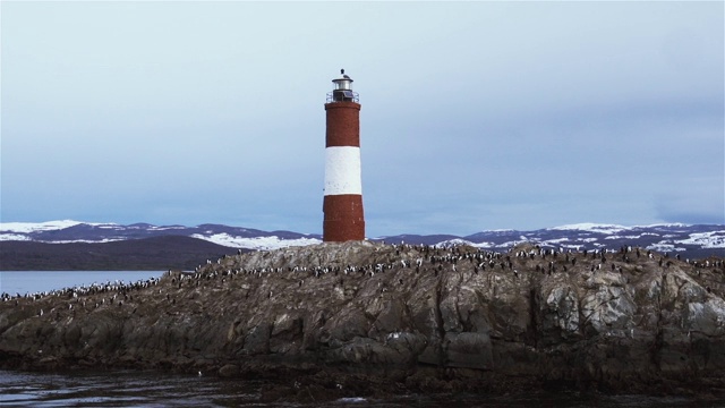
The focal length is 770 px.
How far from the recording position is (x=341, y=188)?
55.7 metres

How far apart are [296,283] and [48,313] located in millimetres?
16101

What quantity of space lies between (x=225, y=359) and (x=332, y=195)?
18602 millimetres

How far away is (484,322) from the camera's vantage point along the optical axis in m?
36.2

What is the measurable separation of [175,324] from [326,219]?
16.3 metres

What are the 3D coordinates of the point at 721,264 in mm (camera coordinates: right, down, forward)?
(19140, 3235, 41344)

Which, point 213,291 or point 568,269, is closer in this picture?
point 568,269

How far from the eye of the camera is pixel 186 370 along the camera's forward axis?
40.1m

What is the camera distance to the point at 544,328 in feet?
117

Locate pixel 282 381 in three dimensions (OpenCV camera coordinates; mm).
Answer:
(-3774, 8377, 36594)

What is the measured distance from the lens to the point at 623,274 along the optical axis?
124 ft

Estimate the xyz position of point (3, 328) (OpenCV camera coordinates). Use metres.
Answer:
(-22.16, 7.67, 47.88)

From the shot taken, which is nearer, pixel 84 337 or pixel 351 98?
pixel 84 337

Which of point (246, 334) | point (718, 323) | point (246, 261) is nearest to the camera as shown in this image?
point (718, 323)

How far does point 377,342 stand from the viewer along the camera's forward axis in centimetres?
3659

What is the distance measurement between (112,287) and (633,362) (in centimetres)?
3733

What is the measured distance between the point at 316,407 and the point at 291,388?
2.87 m

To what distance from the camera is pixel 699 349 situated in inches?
1336

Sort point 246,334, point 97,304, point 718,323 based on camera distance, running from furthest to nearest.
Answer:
point 97,304 > point 246,334 > point 718,323

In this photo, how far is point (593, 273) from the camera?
37312 mm

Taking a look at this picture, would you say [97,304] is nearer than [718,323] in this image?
No

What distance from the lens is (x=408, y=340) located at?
36500 mm

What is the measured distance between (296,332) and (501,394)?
11824 millimetres
